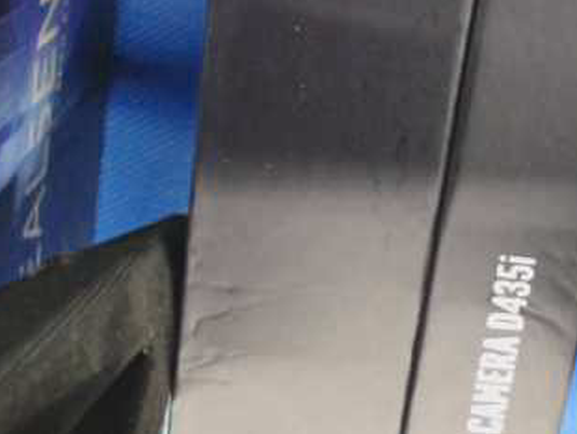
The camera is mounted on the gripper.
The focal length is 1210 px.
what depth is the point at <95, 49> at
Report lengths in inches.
approx. 9.0 in
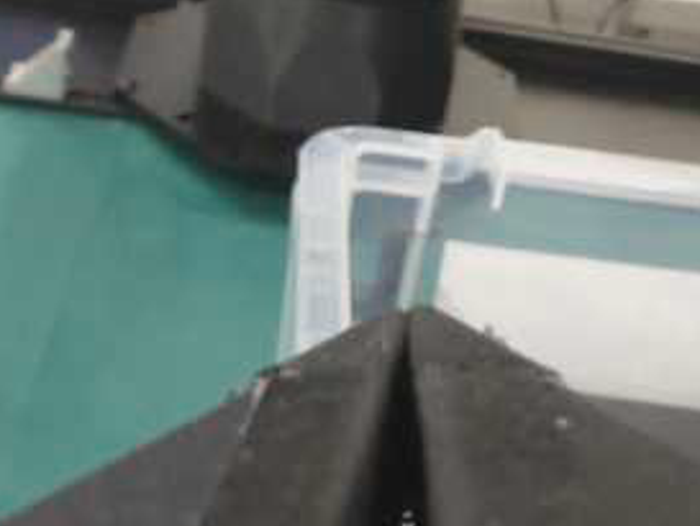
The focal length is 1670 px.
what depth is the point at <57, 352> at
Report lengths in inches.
approx. 24.8 in
